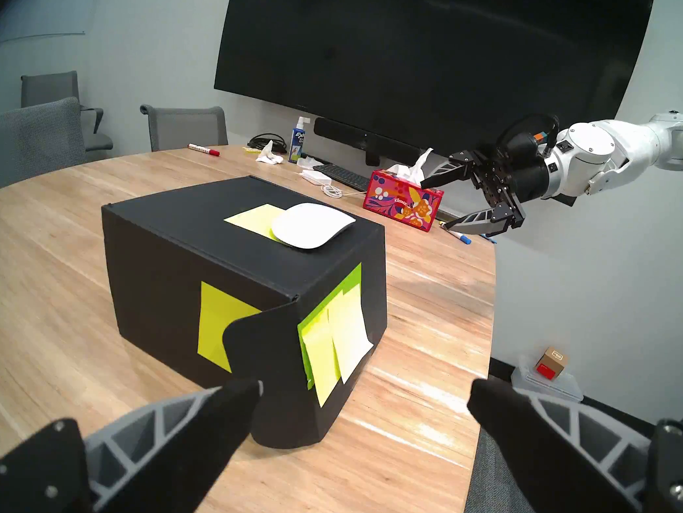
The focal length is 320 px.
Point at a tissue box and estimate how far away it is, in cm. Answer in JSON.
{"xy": [392, 196], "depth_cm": 97.8}
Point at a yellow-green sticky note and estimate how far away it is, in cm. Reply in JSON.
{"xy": [221, 309], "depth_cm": 25.2}
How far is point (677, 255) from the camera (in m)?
1.174
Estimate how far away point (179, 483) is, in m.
0.068
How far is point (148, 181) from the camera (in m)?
0.725
